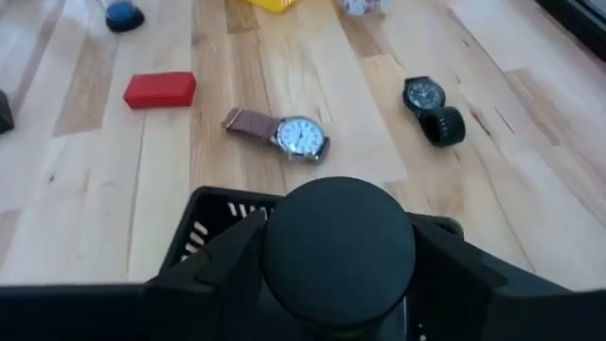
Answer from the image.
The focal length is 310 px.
If the block near <156, 90> were pushed straight away from the watch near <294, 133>, which way would it move from the camera's view, right or left? Answer: left
If you extend the line from the watch through the block near <156, 90> beyond the block near <156, 90>, does it keep heading right or left horizontally? Answer: left
